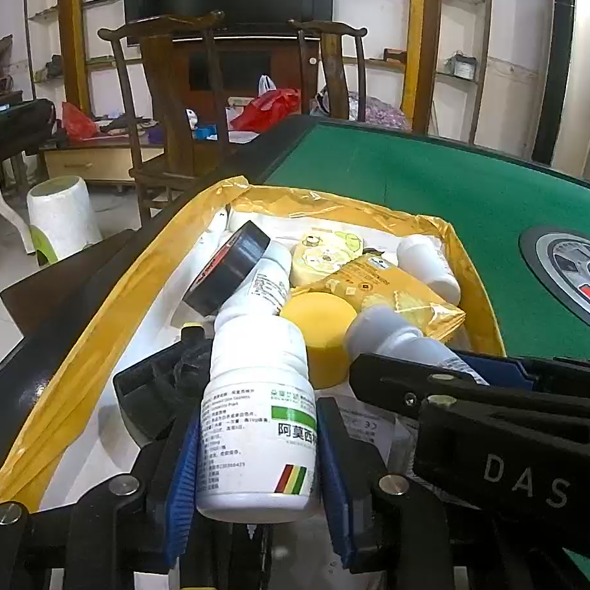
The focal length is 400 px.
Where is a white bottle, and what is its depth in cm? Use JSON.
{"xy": [257, 452], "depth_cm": 8.9}
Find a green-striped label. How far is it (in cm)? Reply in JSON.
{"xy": [278, 411], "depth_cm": 9.6}
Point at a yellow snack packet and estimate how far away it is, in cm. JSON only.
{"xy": [368, 280], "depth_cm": 19.6}
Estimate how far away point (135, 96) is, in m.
2.209
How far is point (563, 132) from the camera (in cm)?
130.7
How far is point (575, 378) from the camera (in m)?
0.087
